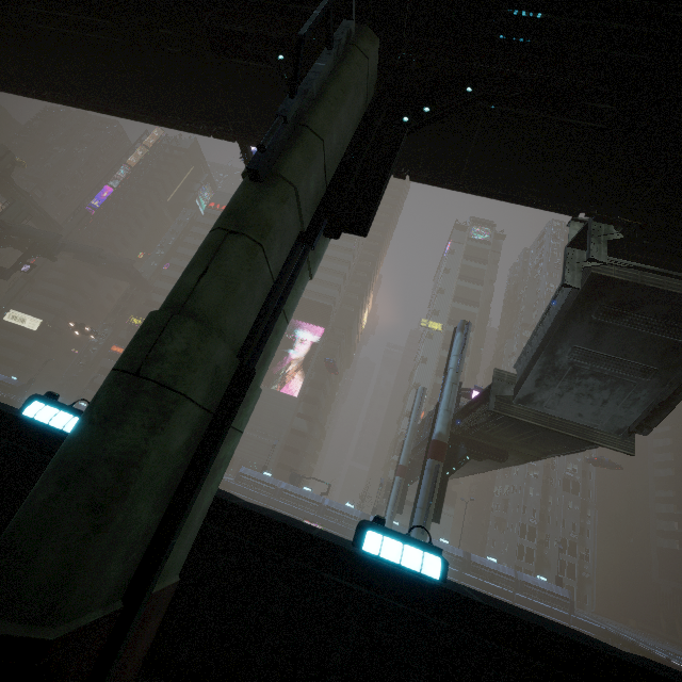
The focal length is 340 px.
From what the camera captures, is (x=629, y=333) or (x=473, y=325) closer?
(x=629, y=333)

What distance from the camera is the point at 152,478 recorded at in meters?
2.95

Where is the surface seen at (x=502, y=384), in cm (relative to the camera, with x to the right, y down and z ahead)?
(685, 183, 1447)

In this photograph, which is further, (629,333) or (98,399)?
(629,333)

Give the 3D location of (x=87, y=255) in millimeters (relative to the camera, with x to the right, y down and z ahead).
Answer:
(-40820, -13836, 55000)

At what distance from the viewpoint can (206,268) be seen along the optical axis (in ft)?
11.5

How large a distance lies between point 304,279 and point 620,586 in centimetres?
8665

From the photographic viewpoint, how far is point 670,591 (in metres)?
54.8

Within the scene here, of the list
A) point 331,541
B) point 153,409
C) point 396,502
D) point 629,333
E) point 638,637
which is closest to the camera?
point 153,409

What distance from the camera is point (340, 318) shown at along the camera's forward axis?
69750 mm

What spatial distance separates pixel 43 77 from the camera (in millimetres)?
10945

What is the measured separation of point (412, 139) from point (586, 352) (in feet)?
31.3

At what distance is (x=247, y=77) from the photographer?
28.7 feet

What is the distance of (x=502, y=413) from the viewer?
45.8 ft

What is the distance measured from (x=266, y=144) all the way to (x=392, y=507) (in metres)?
31.7

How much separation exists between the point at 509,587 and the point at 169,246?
3267 inches

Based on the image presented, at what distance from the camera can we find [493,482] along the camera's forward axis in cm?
6756

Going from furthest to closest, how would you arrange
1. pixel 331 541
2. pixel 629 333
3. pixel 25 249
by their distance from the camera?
1. pixel 25 249
2. pixel 629 333
3. pixel 331 541

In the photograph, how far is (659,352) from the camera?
37.7 ft

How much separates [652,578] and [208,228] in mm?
106786

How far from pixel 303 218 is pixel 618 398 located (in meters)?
14.1

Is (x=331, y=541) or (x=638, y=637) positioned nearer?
(x=331, y=541)

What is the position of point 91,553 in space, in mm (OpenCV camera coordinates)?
(-1838, 1563, 2508)
